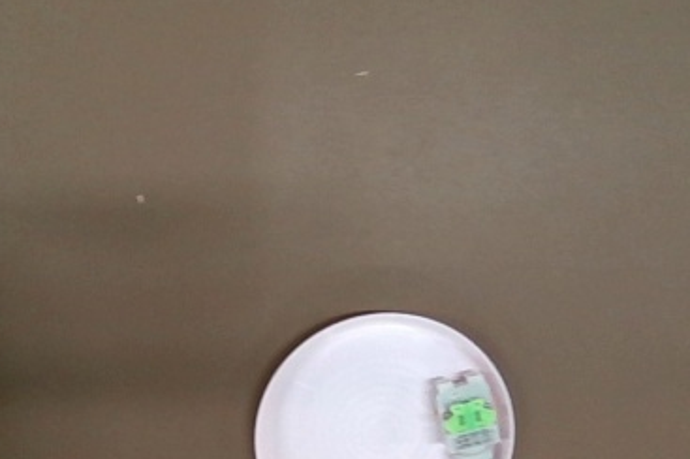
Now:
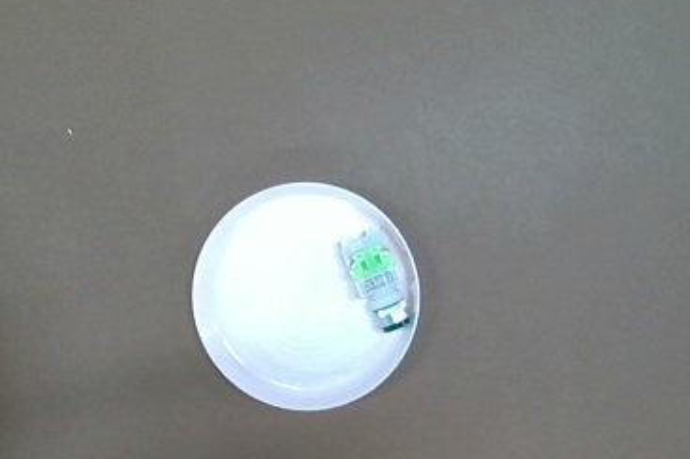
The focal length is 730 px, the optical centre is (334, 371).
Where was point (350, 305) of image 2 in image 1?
[430, 448]
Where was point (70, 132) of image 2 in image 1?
[139, 199]
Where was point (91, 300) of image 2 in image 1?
[130, 394]
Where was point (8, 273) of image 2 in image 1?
[33, 348]
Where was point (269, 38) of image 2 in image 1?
[401, 137]
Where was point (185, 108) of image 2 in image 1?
[285, 197]
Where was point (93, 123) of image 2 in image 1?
[169, 193]
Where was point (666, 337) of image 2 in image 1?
out of view
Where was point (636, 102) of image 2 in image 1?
out of view
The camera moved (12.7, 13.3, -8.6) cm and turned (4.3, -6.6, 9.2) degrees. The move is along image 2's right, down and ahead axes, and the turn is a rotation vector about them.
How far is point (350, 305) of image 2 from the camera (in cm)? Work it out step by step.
Same point in image 1: (430, 448)
Lens distortion: small
With the camera's turn undone = (430, 448) rotated by (-4.3, 6.6, -9.2) degrees = (534, 482)
Disparity in x = 534 − 350 = 184 px
Pixels from centre = 534 − 334 = 200 px
Depth = (focal length × move right − pixels from centre × move ahead) ÷ disparity = (730 × 12.7 − 200 × (-8.6)) ÷ 184 = (9271 − (-1720)) ÷ 184 = 10991 ÷ 184 = 59.7 cm
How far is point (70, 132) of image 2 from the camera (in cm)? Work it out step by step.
Same point in image 1: (139, 199)
Lens distortion: small
With the camera's turn undone = (139, 199) rotated by (-4.3, 6.6, -9.2) degrees = (209, 285)
Disparity in y = 285 − 132 = 153 px
Pixels from centre = 285 − 371 = -86 px
Depth = (focal length × move down − pixels from centre × move ahead) ÷ disparity = (730 × 13.3 − (-86) × (-8.6)) ÷ 153 = (9709 − 739.6) ÷ 153 = 8969.4 ÷ 153 = 58.6 cm
